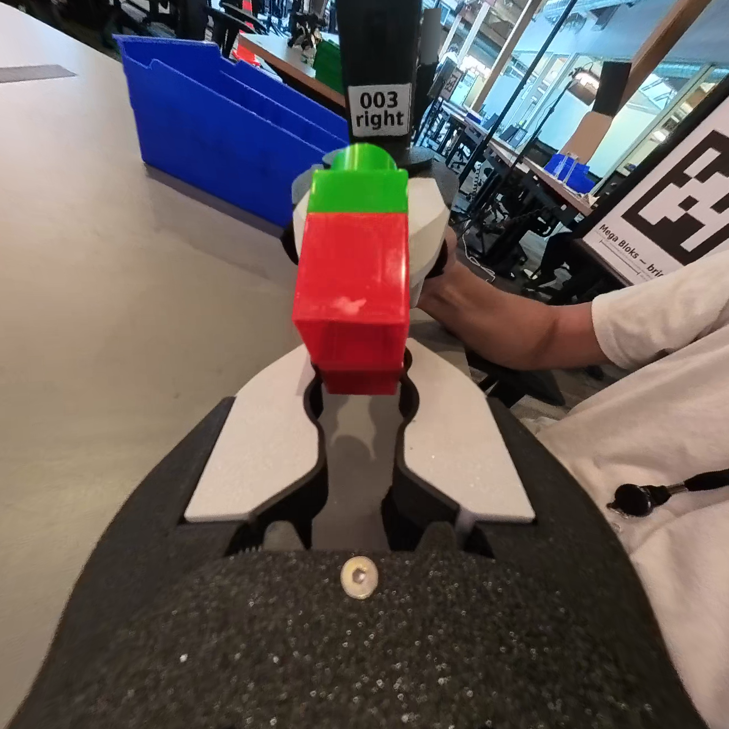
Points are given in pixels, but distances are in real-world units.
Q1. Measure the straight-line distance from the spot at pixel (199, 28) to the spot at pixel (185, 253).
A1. around 217.7 centimeters

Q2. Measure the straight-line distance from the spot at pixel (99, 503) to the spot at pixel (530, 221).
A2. around 329.1 centimeters

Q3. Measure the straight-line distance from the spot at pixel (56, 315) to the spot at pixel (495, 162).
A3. around 377.6 centimeters

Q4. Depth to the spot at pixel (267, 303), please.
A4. around 29.1 centimeters

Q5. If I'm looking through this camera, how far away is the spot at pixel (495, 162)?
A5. around 304.2 centimeters

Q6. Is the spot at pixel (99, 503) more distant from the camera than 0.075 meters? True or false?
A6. true

